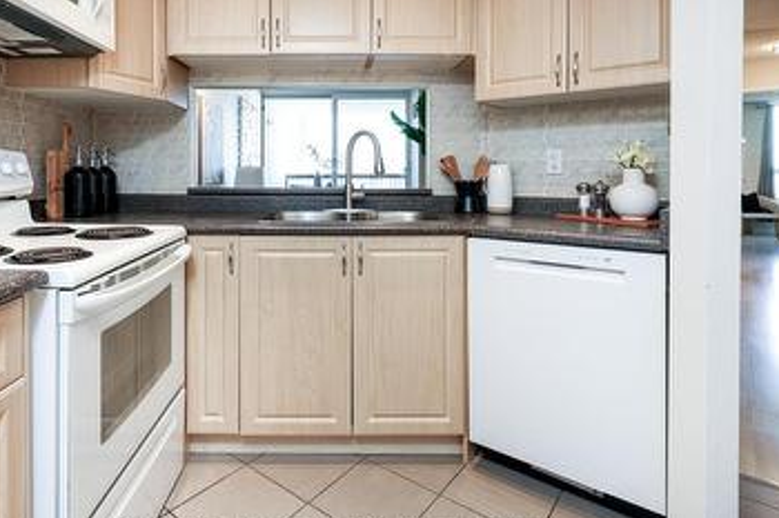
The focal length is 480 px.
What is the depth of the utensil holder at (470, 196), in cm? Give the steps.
Opposite edges: (470, 179), (470, 214)
Actual size ≈ 16.3 cm
Size in pixels = 214 − 179 = 35 px
Distance from the camera = focal length × actual size ÷ size in pixels = 480 × 16.3 ÷ 35 = 223.5 cm
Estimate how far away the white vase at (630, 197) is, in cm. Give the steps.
Opposite edges: (633, 168), (633, 220)
Actual size ≈ 19.7 cm
Size in pixels = 220 − 168 = 52 px
Distance from the camera = focal length × actual size ÷ size in pixels = 480 × 19.7 ÷ 52 = 181.8 cm
